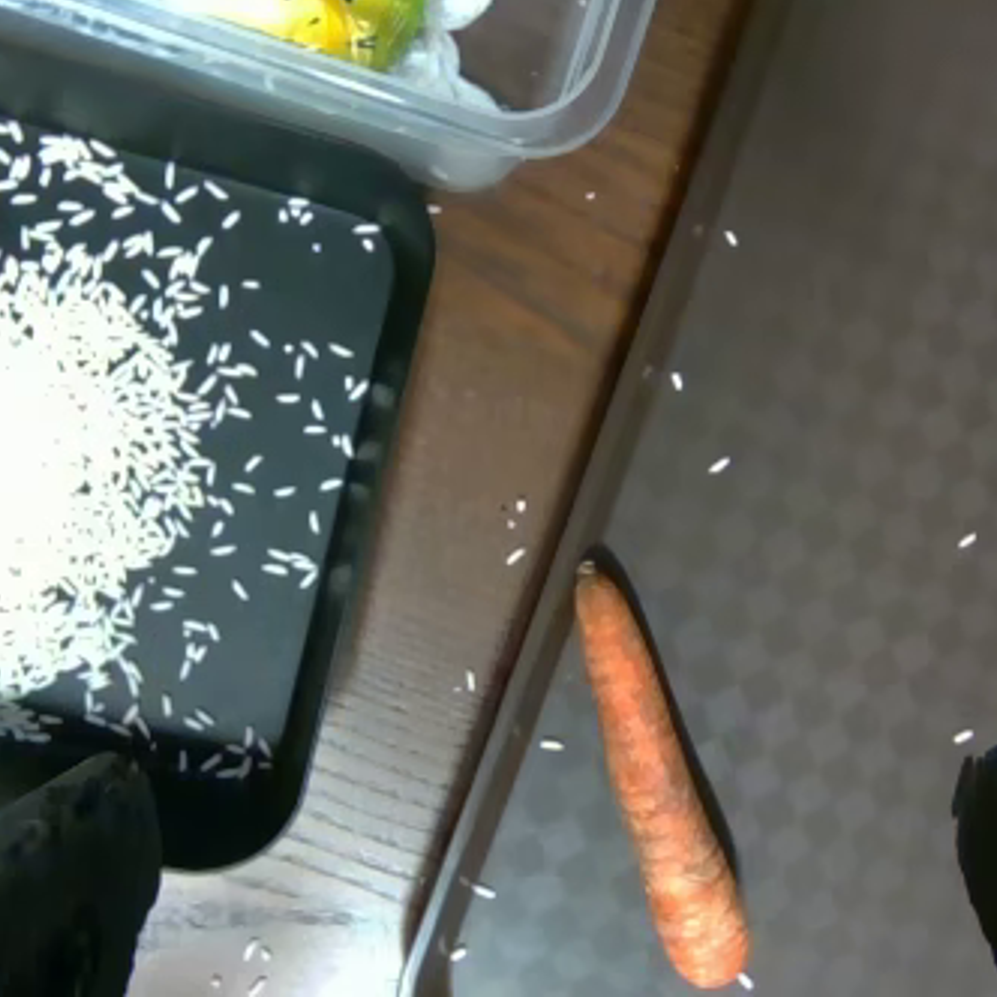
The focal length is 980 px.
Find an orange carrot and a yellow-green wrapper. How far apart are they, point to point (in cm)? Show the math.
Orange carrot: at (680, 851), depth ≈ 27.9 cm
Yellow-green wrapper: at (325, 1), depth ≈ 24.8 cm
Offset in the image plane ≈ 24.8 cm
Depth offset = 27.9 - 24.8 = 3.1 cm
Distance = sqrt(offset in the image plane^2 + depth offset^2) = sqrt(24.8^2 + 3.1^2) = 25.0 cm
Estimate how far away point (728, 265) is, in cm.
29.6
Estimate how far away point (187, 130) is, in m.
0.264
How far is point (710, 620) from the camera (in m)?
0.301
